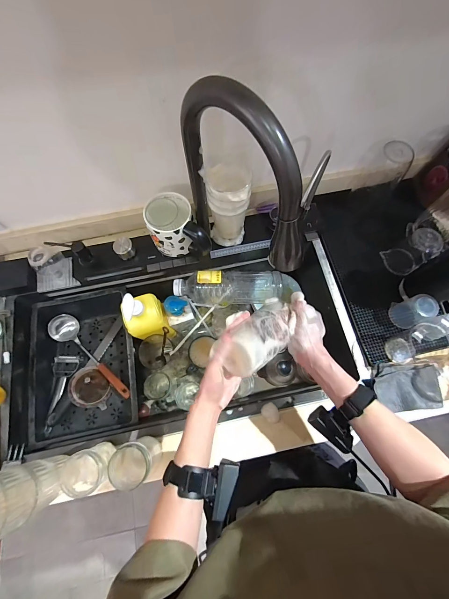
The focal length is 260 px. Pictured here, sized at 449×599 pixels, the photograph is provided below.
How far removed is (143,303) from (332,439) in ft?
1.422

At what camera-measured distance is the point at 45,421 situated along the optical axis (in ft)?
1.908

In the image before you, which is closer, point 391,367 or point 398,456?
point 398,456

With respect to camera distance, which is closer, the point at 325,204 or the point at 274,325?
the point at 274,325

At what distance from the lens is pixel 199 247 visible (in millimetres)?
544

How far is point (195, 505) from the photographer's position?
329 mm

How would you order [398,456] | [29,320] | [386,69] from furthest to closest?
[29,320] → [386,69] → [398,456]

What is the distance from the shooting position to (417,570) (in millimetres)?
219

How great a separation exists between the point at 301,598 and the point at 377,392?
399 millimetres

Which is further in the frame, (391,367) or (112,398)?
(112,398)

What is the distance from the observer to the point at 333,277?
2.054 ft

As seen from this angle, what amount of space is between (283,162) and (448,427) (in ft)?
4.409

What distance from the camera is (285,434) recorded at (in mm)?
518

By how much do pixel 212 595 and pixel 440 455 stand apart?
31.1cm

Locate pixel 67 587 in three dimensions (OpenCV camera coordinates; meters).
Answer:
(-0.643, 1.174, 1.072)

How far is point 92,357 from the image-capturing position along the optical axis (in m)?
0.642

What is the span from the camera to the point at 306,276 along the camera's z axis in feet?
2.387

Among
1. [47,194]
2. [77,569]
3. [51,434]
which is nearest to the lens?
[51,434]

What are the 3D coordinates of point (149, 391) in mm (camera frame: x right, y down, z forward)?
(-185, 228, 650)

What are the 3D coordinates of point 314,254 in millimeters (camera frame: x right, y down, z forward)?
(223, -111, 650)

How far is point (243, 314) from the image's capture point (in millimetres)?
448
